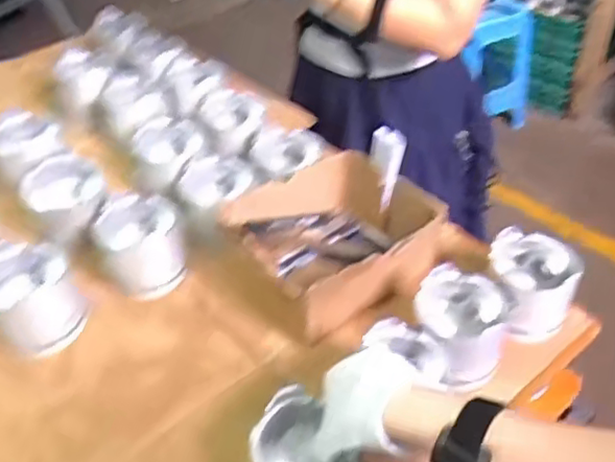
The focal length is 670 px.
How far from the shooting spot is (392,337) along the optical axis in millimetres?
625

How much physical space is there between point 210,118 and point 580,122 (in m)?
1.92

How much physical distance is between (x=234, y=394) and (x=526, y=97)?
2.00 meters

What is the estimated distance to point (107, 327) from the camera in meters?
0.72

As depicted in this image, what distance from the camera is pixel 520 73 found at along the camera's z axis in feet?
7.59

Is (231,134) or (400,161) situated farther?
(231,134)

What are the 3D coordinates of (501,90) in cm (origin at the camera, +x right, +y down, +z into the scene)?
(67.1, -48.5, 229.3)

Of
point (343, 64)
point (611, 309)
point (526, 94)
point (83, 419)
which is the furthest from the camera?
point (526, 94)

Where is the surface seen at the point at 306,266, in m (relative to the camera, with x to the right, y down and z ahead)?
(-0.001, 0.041, 0.779)

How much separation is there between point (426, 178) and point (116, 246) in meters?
0.60

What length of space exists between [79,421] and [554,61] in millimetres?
2123

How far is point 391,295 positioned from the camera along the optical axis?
0.75 metres

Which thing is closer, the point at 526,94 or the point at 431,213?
the point at 431,213

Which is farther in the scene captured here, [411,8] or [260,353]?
[411,8]

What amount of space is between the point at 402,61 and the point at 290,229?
1.144 feet

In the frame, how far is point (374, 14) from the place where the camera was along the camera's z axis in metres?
0.90

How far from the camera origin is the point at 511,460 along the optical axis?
0.40 metres

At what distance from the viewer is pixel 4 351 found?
716mm

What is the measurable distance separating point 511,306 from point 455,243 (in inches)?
6.05

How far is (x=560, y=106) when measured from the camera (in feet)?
7.85

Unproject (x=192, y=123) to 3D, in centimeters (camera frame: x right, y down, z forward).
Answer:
(-15.0, -14.0, 88.3)

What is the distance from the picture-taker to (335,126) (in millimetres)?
1234

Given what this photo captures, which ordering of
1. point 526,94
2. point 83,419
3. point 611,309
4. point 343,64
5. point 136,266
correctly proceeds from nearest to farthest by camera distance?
point 83,419 < point 136,266 < point 343,64 < point 611,309 < point 526,94
